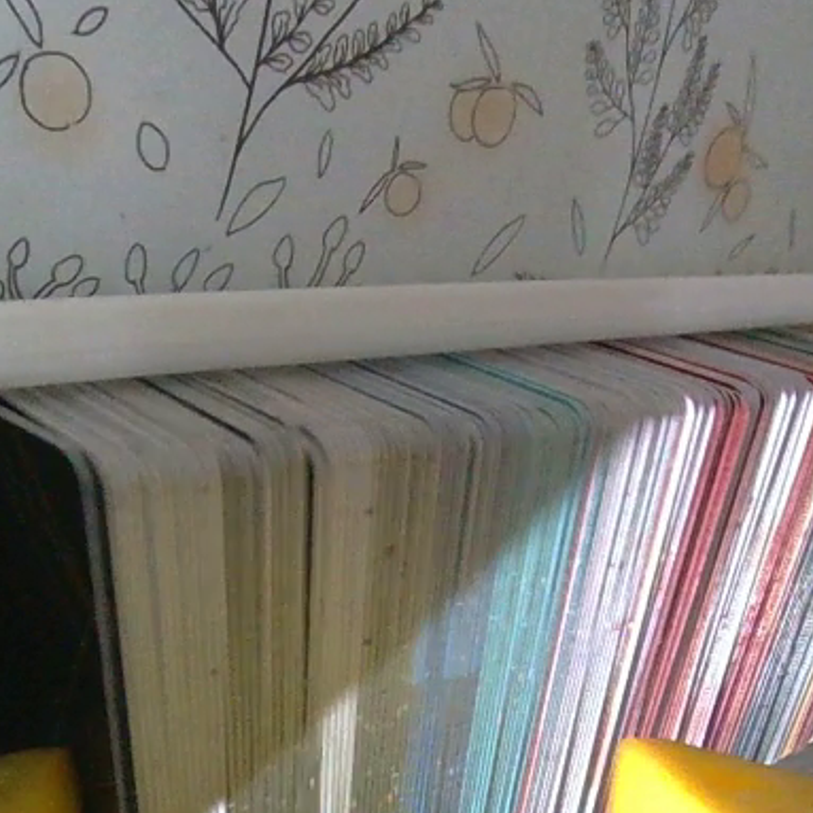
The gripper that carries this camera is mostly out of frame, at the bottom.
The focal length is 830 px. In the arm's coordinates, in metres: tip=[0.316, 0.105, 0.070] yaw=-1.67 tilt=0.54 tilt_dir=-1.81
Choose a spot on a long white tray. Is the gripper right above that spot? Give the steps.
Long white tray: pixel (183, 330)
Where the gripper would land: (335, 765)
Offset right in the image ≈ -0.004 m
Offset up in the image ≈ 0.046 m
Image right, in the arm's axes = (cos(yaw), sin(yaw)) = (cos(-1.67), sin(-1.67)) = (-0.099, -0.995)
Image up, in the arm's axes = (-sin(yaw), cos(yaw)) = (0.995, -0.099)
Move = offset right × image right + offset up × image up = -0.004 × (-0.099, -0.995) + 0.046 × (0.995, -0.099) = (0.046, -0.001) m
Target = tip + move = (0.316, 0.105) + (0.046, -0.001) = (0.362, 0.104) m
Distance to move = √(0.046² + (-0.001)²) = 0.046 m
Lined up (within 0.02 m)? 0.046 ≥ 0.02, so no
